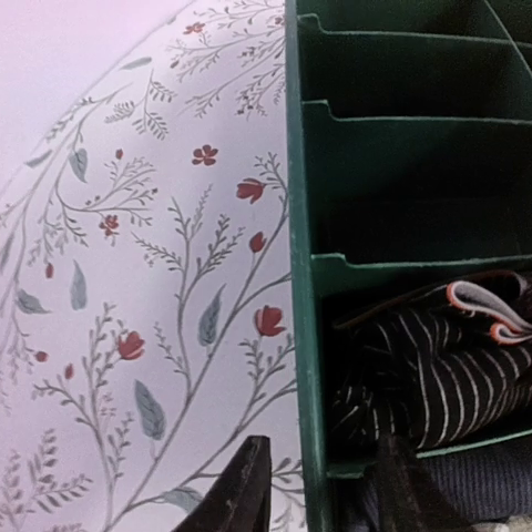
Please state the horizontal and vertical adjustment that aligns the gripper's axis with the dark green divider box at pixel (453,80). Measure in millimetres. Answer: Right: 60 mm, up: 96 mm
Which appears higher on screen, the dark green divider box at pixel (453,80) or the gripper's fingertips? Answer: The dark green divider box at pixel (453,80)
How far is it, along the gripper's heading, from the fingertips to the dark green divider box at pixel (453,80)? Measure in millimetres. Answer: 115 mm
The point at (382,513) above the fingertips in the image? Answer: No
